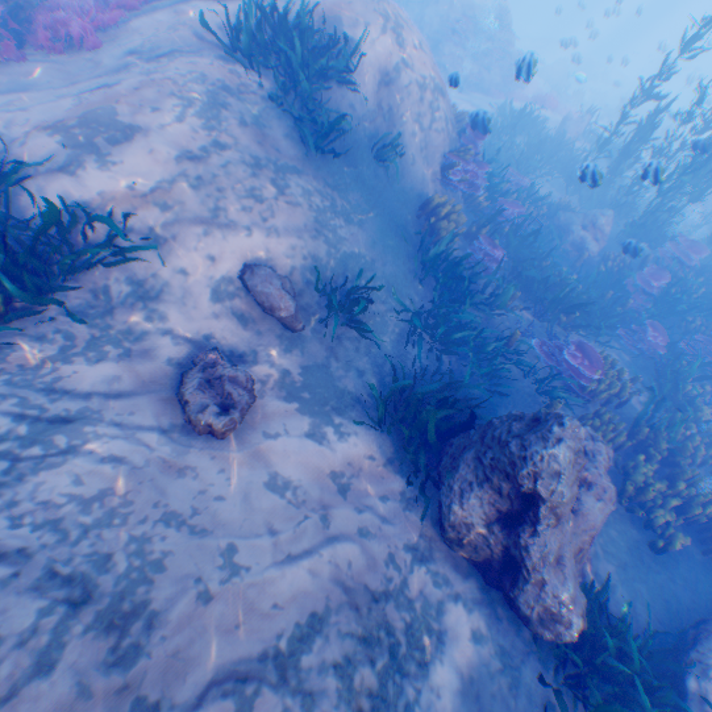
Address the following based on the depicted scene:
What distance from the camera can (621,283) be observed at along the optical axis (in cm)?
1181

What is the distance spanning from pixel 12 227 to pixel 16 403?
2.48 meters

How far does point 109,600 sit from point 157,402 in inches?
100

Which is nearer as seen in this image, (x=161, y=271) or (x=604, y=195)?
(x=161, y=271)

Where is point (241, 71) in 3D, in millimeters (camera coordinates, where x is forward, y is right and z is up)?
(8502, -2239, 5613)

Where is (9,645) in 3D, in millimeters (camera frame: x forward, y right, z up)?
(2969, -2344, -1971)

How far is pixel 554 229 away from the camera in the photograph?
47.8 feet

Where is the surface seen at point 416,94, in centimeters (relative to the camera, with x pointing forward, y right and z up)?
(1013, 148, 630)

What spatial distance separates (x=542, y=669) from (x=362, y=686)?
8.75ft

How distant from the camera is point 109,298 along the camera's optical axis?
20.2 ft

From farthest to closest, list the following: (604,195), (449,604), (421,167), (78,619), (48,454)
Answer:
1. (604,195)
2. (421,167)
3. (449,604)
4. (48,454)
5. (78,619)

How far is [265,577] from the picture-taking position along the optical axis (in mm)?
4239

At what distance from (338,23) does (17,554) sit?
1110 centimetres

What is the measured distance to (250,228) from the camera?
7.14m

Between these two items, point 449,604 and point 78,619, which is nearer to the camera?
point 78,619

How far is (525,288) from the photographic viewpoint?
431 inches

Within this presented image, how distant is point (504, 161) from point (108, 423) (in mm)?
16973

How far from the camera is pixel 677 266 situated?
13.3 metres

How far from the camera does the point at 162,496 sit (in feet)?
14.7

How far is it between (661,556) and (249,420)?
7.51 meters

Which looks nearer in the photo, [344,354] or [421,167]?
[344,354]

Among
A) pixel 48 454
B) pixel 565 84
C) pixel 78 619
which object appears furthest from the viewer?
pixel 565 84

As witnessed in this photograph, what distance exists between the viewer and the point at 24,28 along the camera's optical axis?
955 cm
